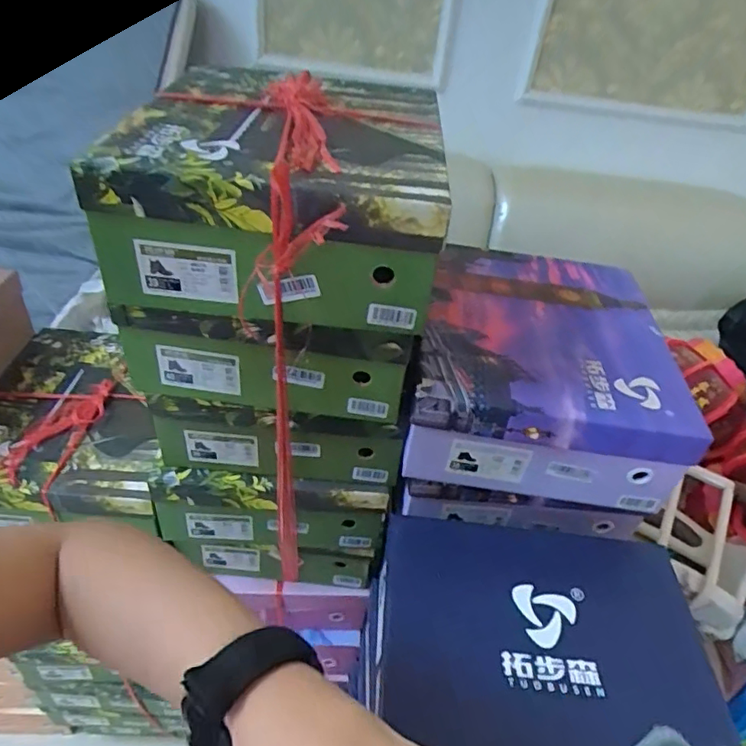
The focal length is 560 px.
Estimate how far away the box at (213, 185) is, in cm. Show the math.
Opposite edges: (71, 178), (451, 212)
True size ≈ 35.5 cm
Size in pixels = √((451 - 71)² + (212 - 178)²) = 382 px
Depth = focal length · true size / size in pixels = 560 · 35.5 / 382 = 52.0 cm
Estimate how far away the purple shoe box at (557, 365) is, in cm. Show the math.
Opposite edges: (415, 388), (711, 432)
True size ≈ 35.6 cm
Size in pixels = √((711 - 415)² + (432 - 388)²) = 299 px
Depth = focal length · true size / size in pixels = 560 · 35.6 / 299 = 66.7 cm
